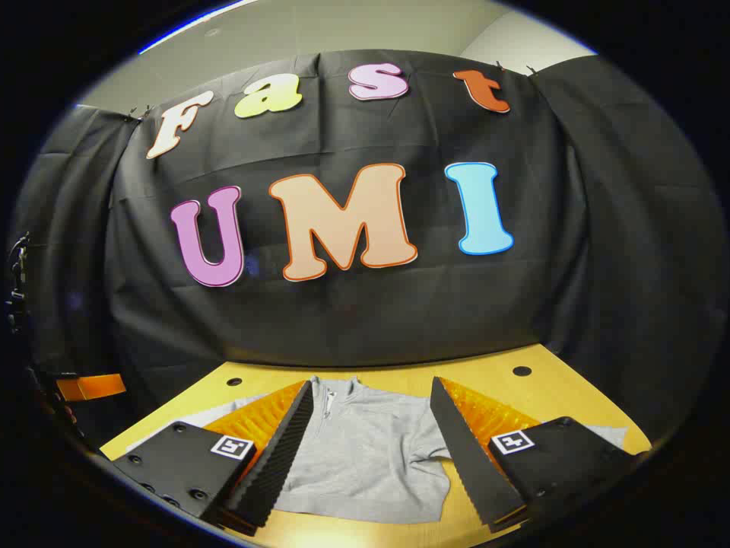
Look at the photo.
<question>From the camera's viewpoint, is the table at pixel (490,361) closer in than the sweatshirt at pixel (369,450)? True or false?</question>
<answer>false</answer>
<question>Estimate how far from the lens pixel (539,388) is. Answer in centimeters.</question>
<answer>Pixel (539,388) sits about 40.3 cm away.</answer>
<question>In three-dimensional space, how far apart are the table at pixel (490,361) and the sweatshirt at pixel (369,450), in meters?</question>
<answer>~0.447 m</answer>
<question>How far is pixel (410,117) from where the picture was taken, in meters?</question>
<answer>Pixel (410,117) sits about 0.568 m away.</answer>
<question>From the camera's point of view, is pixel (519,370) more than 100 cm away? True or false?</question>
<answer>false</answer>
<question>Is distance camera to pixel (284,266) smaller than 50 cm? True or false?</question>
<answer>false</answer>
